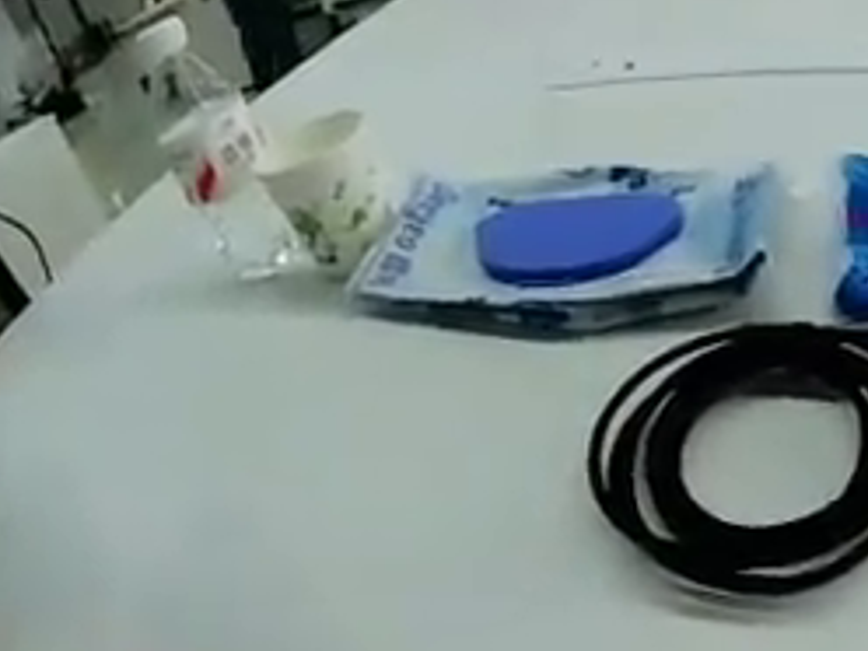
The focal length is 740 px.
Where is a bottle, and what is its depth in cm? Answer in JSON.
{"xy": [218, 141], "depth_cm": 39.1}
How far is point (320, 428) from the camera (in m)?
0.324
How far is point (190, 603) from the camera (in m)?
0.268
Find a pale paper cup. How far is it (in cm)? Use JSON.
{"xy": [320, 169], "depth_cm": 36.8}
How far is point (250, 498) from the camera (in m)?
0.303
